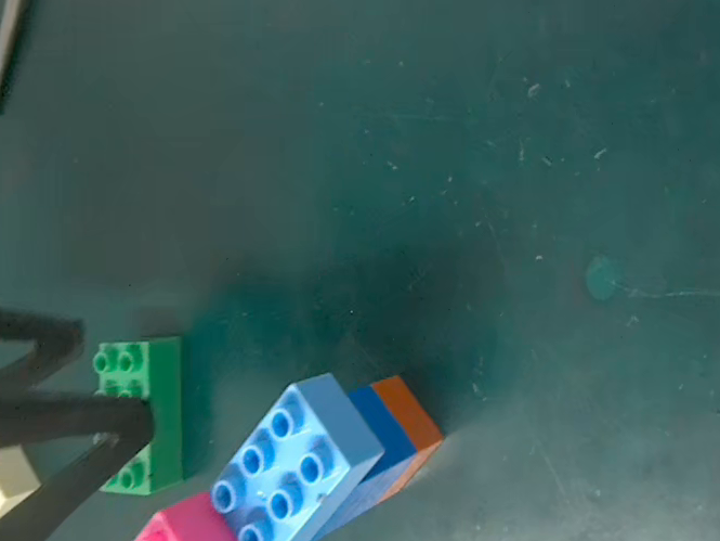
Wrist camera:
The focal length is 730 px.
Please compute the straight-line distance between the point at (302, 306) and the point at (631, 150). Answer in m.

Just about 0.162 meters.

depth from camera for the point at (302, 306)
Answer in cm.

Somewhere near 34.3 centimeters.

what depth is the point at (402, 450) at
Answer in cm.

It's about 28.0 centimeters away.

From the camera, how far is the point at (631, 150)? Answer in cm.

Its depth is about 25.3 centimeters.

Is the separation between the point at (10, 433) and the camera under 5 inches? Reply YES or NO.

NO

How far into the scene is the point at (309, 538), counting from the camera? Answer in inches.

Close to 10.2 inches.

